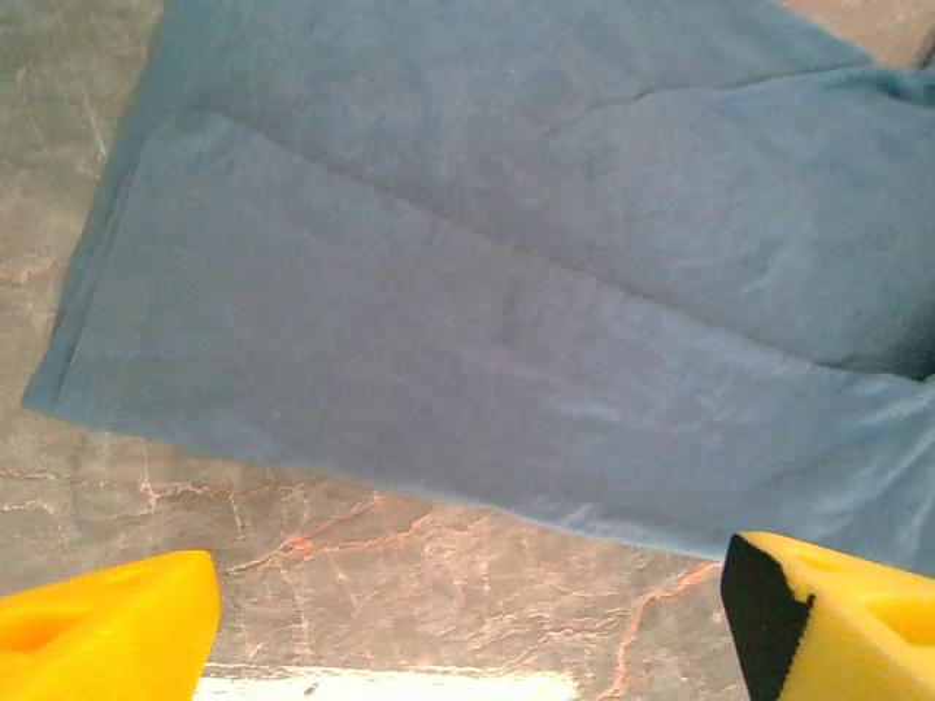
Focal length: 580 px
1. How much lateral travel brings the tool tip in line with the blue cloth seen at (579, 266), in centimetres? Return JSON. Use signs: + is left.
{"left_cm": -5.4}
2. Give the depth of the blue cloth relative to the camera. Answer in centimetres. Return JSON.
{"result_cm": 28.3}
